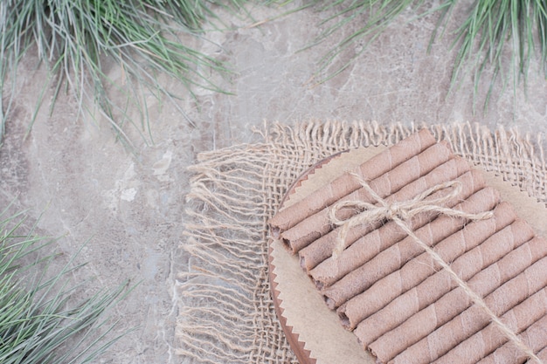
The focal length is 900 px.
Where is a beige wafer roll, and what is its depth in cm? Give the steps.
Position in the image: (402, 251)
Edges: (325, 300), (496, 190)
Size in pixels = sqrt((496 - 325)^2 + (300 - 190)^2) = 203 px
Real size: about 12.4 cm
Depth = focal length * real size / size in pixels = 900 * 12.4 / 203 = 55.0 cm
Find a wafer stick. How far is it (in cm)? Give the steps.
Position in the image: (446, 284)
Edges: (359, 339), (530, 230)
Size in pixels = sqrt((530 - 359)^2 + (339 - 230)^2) = 203 px
Real size: about 12.2 cm
Depth = focal length * real size / size in pixels = 900 * 12.2 / 203 = 54.1 cm
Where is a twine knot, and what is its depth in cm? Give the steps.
Position in the image: (396, 209)
Edges: (331, 221), (490, 212)
Size in pixels = sqrt((490 - 331)^2 + (221 - 212)^2) = 159 px
Real size: about 9.8 cm
Depth = focal length * real size / size in pixels = 900 * 9.8 / 159 = 55.5 cm
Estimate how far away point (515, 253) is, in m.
0.547
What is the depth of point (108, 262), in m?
0.646
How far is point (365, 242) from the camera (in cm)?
55.2
